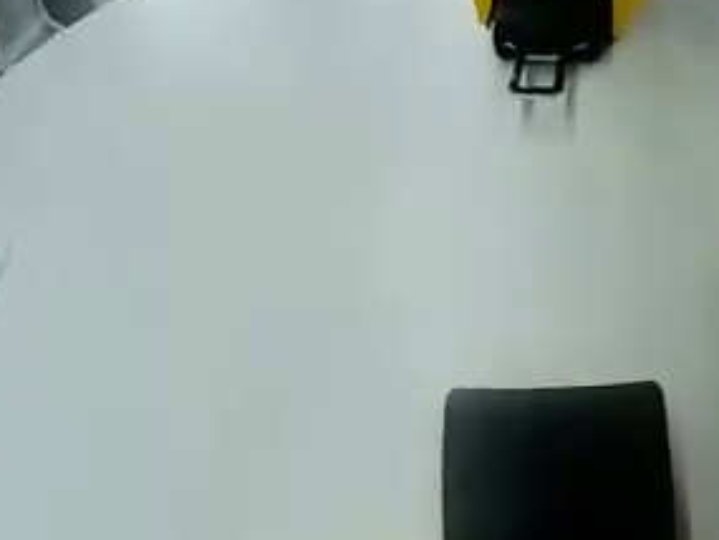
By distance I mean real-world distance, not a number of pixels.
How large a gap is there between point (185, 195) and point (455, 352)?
0.155m

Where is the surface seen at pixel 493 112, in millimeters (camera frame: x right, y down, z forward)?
(51, -65, 207)

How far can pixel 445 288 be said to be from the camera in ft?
0.545

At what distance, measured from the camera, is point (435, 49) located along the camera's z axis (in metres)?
0.247

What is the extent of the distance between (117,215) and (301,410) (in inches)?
6.42

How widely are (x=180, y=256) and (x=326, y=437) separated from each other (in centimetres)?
10.9

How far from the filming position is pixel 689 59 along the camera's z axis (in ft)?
0.645

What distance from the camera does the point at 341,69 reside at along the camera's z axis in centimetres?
26.0

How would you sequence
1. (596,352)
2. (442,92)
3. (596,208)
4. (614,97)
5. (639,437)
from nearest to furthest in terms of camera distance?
1. (639,437)
2. (596,352)
3. (596,208)
4. (614,97)
5. (442,92)

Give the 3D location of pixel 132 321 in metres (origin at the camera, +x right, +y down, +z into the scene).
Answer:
(-0.097, 0.018, 0.210)

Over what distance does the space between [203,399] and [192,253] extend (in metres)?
0.066

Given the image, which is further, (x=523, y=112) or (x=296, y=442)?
(x=523, y=112)

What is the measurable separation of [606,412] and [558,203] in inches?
3.52

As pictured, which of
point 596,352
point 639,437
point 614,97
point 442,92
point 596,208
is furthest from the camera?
point 442,92

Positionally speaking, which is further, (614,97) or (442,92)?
(442,92)

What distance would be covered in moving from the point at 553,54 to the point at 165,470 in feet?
0.725

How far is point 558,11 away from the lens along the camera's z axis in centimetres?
20.6

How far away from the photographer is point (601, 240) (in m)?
0.157

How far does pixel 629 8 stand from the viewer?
200 mm

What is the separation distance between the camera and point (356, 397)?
15.6cm

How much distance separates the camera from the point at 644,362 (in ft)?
0.428

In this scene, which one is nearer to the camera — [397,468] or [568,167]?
[397,468]

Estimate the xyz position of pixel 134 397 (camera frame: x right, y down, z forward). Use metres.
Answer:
(-0.089, 0.043, 0.189)
